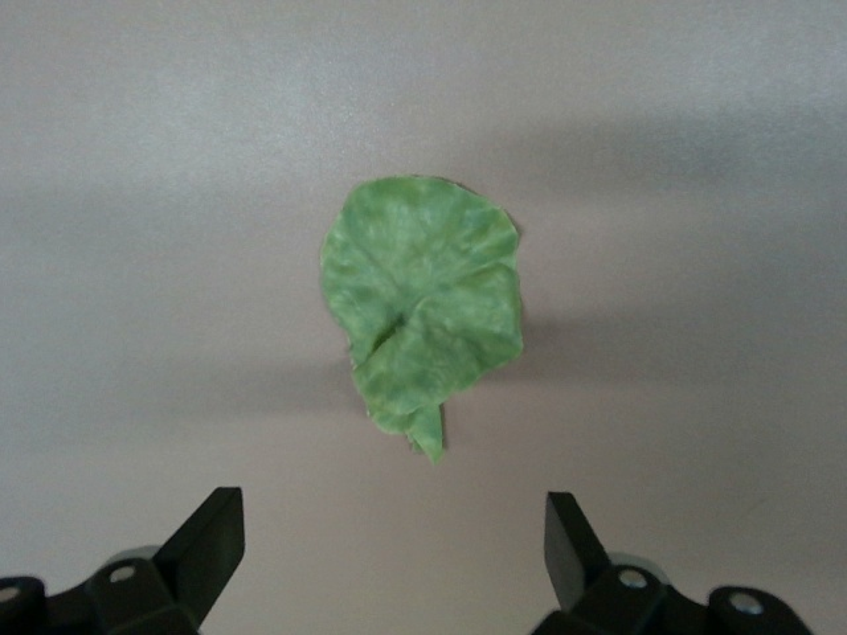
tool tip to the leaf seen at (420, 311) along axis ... 9.6 centimeters
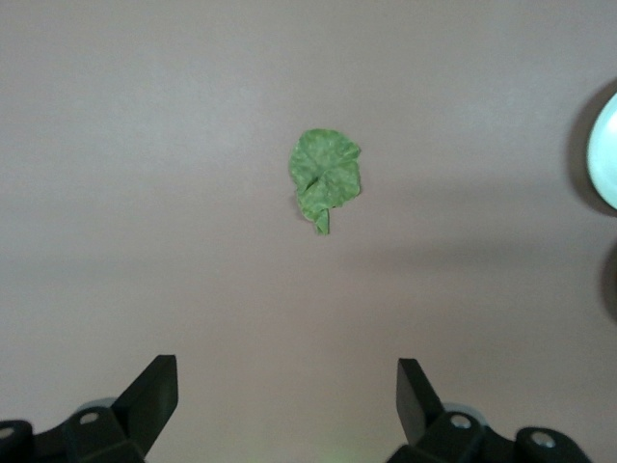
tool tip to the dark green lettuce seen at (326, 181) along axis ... 37.5 centimeters
